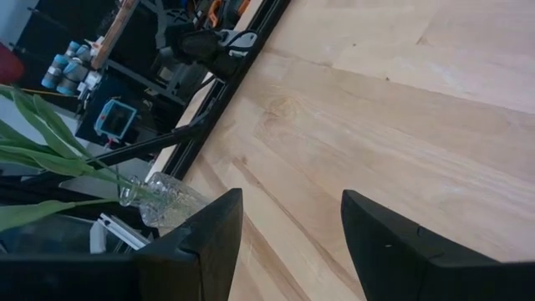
Question: The broad green leaf at [25, 104]: lateral and vertical shift needed to align the TCP (millimeters)? Leave out the unit. Count right and down as positive.
Answer: -260, -5

Question: What's the horizontal offset of the vase from the tool tip in this view (millimeters)? Leave out the unit. Use signs: + is right.
Answer: -163

Question: Robot, how far up or down in your own frame do you need to shift to line up with the vase (millimeters)? Leave out the unit. Use signs: + is down.
Answer: 157

Question: If the gripper moves 100 millimetres in the direction it points, is it still short of the broad green leaf at [25, 104], or not? Reply YES or NO.
Answer: YES

